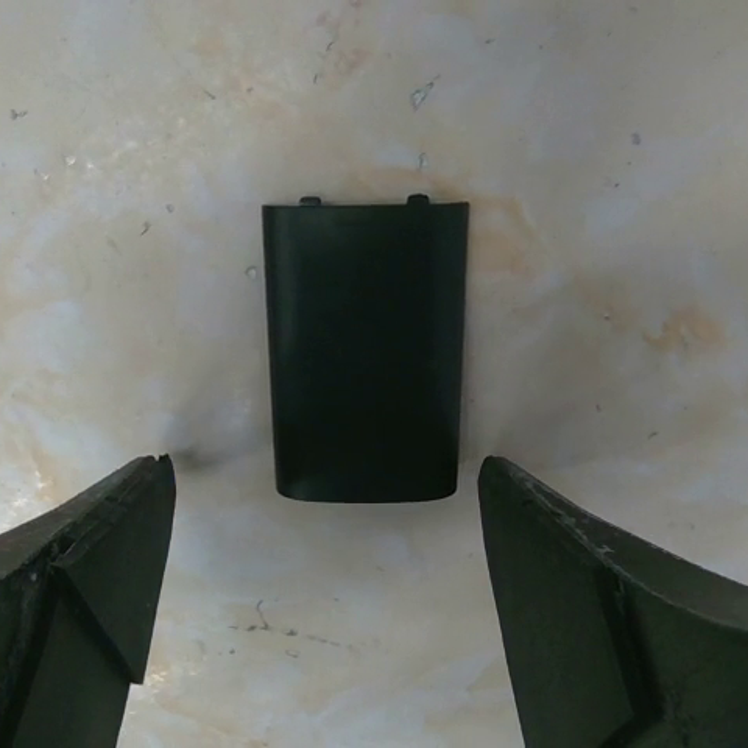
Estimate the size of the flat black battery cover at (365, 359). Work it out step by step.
Physical size ≈ 6.3 cm
Edge pixels: (365, 204), (365, 502)
Size in the image = 502 - 204 = 298 px
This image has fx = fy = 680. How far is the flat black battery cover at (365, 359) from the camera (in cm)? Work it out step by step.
Depth = focal length × physical size / size in the image = 680 × 6.3 / 298 = 14.4 cm
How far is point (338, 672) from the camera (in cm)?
18.0
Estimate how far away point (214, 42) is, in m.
0.119
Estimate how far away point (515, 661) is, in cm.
11.9
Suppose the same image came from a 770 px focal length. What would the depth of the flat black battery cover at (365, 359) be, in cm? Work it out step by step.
Depth = focal length × physical size / size in the image = 770 × 6.3 / 298 = 16.3 cm
